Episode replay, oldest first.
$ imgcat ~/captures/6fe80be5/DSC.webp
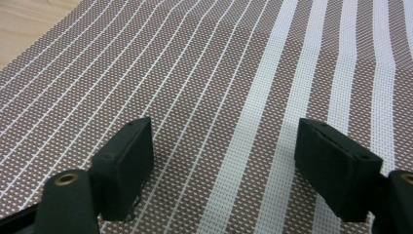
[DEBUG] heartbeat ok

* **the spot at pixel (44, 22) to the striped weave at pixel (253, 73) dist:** 161 millimetres.
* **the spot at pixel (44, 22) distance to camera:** 160 millimetres.
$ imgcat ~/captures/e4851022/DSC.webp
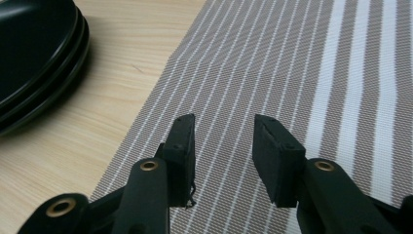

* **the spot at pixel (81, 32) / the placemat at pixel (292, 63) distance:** 229 millimetres.
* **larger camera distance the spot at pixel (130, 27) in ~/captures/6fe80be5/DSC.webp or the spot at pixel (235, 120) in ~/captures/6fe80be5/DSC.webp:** The spot at pixel (130, 27) in ~/captures/6fe80be5/DSC.webp.
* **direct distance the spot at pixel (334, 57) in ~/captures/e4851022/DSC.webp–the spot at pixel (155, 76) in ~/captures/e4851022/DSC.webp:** 179 millimetres.
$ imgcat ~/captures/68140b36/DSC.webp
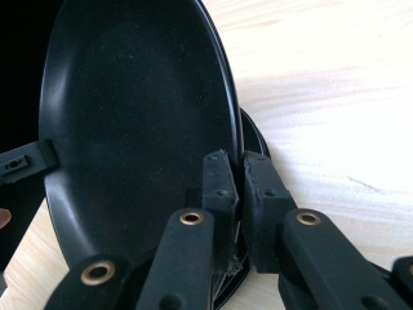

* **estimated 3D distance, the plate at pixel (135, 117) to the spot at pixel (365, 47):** 203 millimetres.
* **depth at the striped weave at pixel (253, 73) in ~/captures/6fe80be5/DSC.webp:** 133 millimetres.
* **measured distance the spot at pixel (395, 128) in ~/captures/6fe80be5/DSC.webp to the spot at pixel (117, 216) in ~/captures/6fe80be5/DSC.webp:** 140 millimetres.
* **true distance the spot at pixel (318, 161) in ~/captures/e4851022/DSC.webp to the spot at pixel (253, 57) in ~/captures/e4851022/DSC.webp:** 164 millimetres.
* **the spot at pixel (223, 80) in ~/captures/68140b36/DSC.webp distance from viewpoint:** 108 millimetres.
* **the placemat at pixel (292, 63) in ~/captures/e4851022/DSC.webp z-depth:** 203 millimetres.
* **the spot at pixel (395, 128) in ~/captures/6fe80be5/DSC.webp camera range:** 113 millimetres.
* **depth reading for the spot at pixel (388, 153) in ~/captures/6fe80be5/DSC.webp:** 106 millimetres.
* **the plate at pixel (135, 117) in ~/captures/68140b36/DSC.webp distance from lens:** 194 millimetres.
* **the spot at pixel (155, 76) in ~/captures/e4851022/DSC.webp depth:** 231 millimetres.
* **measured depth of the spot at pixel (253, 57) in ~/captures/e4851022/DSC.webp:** 216 millimetres.
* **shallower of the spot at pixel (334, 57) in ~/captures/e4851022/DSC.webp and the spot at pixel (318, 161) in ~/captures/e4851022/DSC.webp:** The spot at pixel (318, 161) in ~/captures/e4851022/DSC.webp.
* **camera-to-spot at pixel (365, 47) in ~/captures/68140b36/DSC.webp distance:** 239 millimetres.
